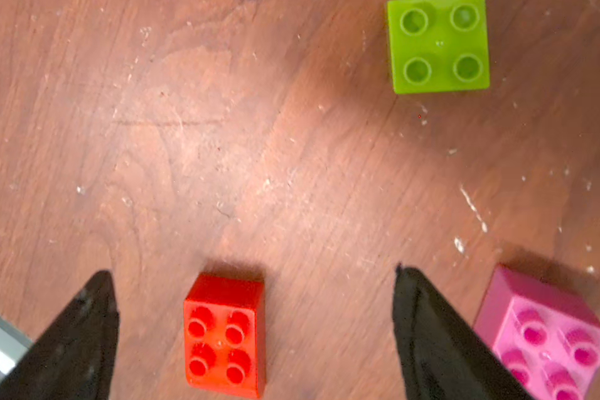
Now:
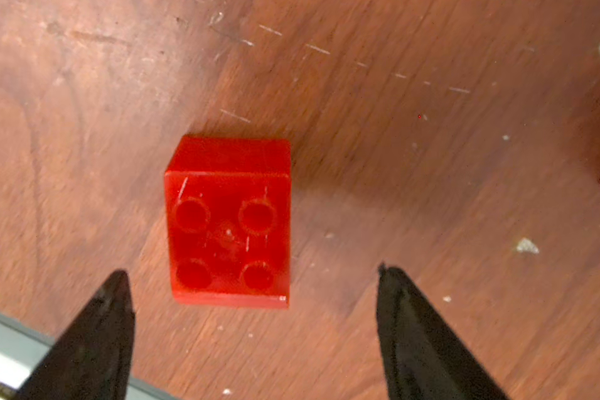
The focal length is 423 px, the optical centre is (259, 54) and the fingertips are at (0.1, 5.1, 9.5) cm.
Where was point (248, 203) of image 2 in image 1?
[228, 326]
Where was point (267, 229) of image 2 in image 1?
[239, 345]
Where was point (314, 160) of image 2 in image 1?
[280, 297]
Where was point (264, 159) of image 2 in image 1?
[241, 298]
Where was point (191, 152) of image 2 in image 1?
[201, 287]
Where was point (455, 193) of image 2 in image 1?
[373, 330]
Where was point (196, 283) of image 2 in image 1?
[200, 374]
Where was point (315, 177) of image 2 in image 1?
[280, 309]
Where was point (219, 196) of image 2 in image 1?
[213, 319]
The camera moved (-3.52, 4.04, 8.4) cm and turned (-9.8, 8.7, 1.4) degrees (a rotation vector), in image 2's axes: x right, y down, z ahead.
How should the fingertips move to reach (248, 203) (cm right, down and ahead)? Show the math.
In image 1: (228, 326)
Lens distortion: small
Corrected for the turn = (228, 326) rotated by (9.8, -8.7, -1.4) degrees = (173, 239)
Disparity in x = 173 - 248 = -75 px
Pixels from centre = 173 - 259 = -86 px
Depth = (focal length * move right - pixels from centre * move ahead) / disparity = (423 * (-3.52) - (-86) * 8.4) / (-75) = (-1488.96 - (-722.4)) / (-75) = -766.56 / (-75) = 10.2 cm
Right of the camera: about -0.3 cm
Down from the camera: about 3.3 cm
Offset = (right, down, depth) - fingertips = (-0.3, 3.3, 10.2) - (0.1, 5.1, 9.5) = (-0.4, -1.8, 0.7) cm
Between the fingers? maybe
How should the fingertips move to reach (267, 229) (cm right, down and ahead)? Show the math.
In image 1: (239, 345)
Lens distortion: small
Corrected for the turn = (239, 345) rotated by (9.8, -8.7, -1.4) degrees = (184, 254)
Disparity in x = 184 - 267 = -83 px
Pixels from centre = 184 - 259 = -75 px
Depth = (focal length * move right - pixels from centre * move ahead) / disparity = (423 * (-3.52) - (-75) * 8.4) / (-83) = (-1488.96 - (-630)) / (-83) = -858.96 / (-83) = 10.3 cm
Right of the camera: about 0.2 cm
Down from the camera: about 4.0 cm
Offset = (right, down, depth) - fingertips = (0.2, 4.0, 10.3) - (0.1, 5.1, 9.5) = (0.1, -1.1, 0.8) cm
Between the fingers? maybe
